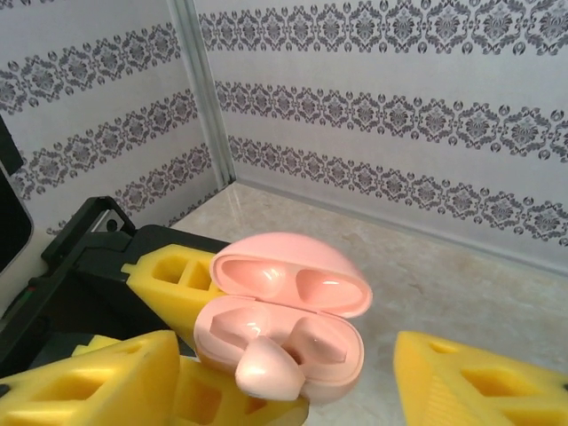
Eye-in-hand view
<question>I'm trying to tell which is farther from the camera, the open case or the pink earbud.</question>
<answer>the open case</answer>
